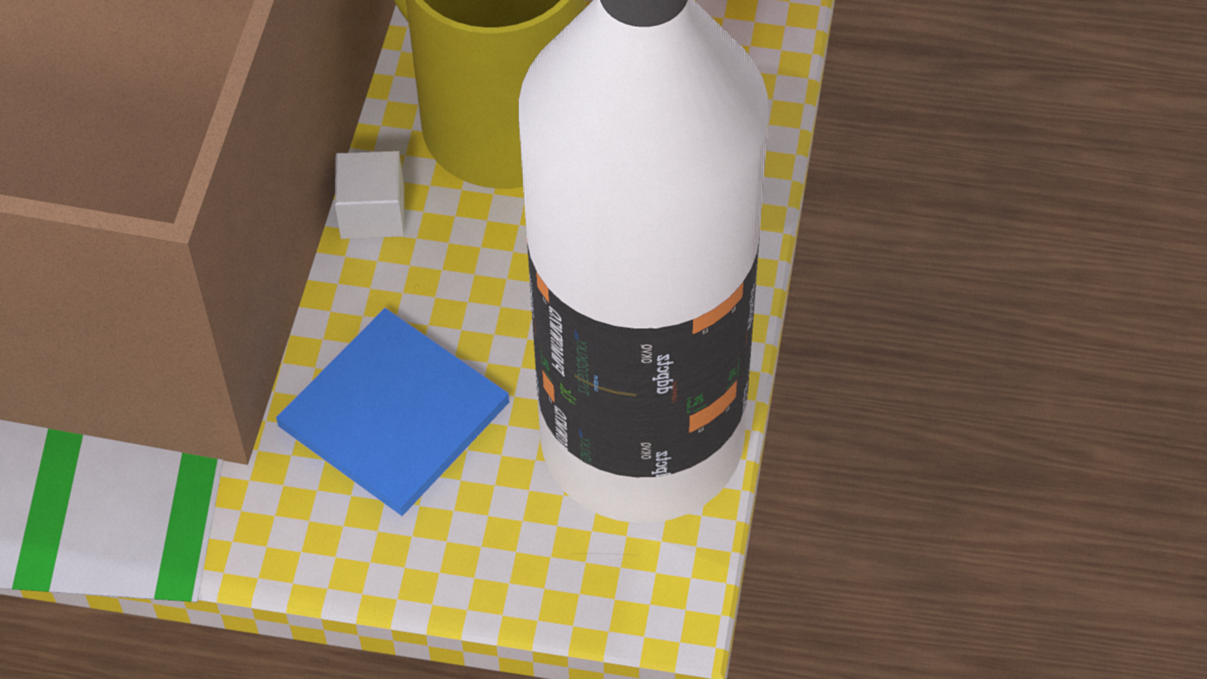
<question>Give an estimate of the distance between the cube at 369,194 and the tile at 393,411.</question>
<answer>about 10.3 cm</answer>
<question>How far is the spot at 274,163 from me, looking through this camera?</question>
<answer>about 103.6 cm</answer>
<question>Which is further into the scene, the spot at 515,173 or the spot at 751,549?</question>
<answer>the spot at 751,549</answer>
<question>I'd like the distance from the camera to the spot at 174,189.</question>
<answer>about 114.9 cm</answer>
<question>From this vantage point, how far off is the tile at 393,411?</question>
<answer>about 108.1 cm</answer>
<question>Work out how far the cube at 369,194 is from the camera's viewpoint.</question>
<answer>about 111.6 cm</answer>
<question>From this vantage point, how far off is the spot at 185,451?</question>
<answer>about 107.8 cm</answer>
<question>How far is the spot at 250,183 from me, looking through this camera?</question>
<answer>about 100.4 cm</answer>
